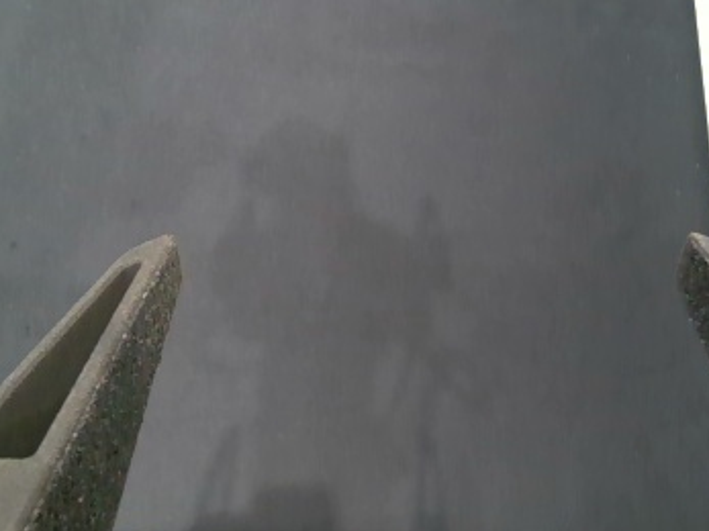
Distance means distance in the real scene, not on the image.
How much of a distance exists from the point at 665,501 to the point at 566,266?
14.0cm

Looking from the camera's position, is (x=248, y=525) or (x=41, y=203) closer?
(x=248, y=525)

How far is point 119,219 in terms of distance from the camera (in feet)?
1.169

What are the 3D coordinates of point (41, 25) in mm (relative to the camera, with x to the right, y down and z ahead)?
(-177, -136, 381)

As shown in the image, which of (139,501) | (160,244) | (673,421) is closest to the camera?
(160,244)

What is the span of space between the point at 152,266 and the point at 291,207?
261mm

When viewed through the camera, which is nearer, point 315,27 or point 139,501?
point 139,501

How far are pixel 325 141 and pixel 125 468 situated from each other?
0.303 meters

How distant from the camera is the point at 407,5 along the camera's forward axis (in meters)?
0.416

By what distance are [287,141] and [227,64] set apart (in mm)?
59

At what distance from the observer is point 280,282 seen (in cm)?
35.9

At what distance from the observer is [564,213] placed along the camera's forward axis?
39.2 cm

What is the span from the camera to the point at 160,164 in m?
0.368

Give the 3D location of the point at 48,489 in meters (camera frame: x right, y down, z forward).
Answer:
(-0.034, 0.025, 0.074)

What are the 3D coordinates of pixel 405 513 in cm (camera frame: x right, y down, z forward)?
(2.6, 12.7, 33.5)

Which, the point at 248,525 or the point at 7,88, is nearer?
the point at 248,525

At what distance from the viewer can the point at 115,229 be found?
13.97 inches

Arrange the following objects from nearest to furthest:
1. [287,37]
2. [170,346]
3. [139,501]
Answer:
[139,501] → [170,346] → [287,37]

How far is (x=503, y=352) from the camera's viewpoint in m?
0.364

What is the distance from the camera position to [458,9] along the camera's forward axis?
420 millimetres

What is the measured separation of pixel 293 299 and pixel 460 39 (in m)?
0.195

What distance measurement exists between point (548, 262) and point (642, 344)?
71 millimetres

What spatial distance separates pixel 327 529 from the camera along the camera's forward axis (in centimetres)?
32.8
